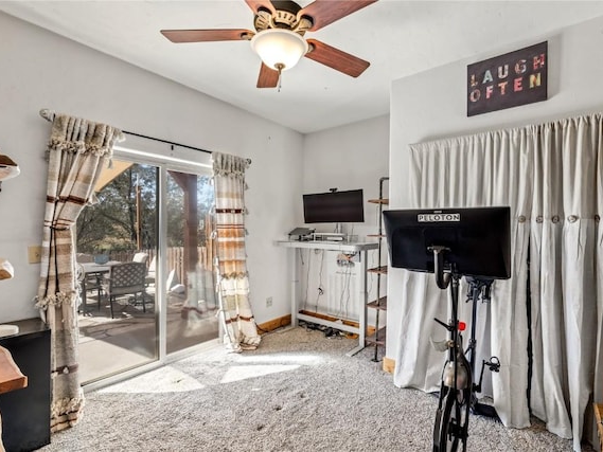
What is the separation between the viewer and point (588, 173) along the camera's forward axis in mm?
1773

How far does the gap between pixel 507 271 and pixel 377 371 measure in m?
1.82

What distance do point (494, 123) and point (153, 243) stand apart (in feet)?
9.95

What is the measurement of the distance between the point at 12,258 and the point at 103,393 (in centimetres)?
120

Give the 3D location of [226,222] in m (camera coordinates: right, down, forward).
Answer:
(-0.78, -0.03, 3.23)

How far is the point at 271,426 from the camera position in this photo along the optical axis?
2.02 meters

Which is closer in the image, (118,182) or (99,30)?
(99,30)

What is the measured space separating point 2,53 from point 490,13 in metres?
3.08

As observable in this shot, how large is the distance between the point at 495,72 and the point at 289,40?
1.62m

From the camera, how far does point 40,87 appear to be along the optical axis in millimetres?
2176

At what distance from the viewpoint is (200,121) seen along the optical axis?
10.3 ft

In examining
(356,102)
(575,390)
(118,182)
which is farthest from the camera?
(356,102)

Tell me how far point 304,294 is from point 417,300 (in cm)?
209

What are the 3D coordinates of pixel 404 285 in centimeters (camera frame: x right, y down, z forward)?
(86, 50, 250)

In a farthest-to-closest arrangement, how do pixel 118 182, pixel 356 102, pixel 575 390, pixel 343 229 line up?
pixel 343 229 → pixel 356 102 → pixel 118 182 → pixel 575 390

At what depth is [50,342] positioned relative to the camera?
6.42 feet

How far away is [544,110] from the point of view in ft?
6.48

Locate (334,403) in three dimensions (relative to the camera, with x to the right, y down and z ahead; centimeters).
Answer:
(25, 132, 224)

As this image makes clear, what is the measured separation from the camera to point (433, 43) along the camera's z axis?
214 centimetres

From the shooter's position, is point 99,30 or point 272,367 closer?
point 99,30

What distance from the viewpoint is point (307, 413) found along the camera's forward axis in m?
2.14

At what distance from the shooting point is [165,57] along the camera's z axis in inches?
97.6

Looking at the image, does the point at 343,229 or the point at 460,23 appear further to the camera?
the point at 343,229
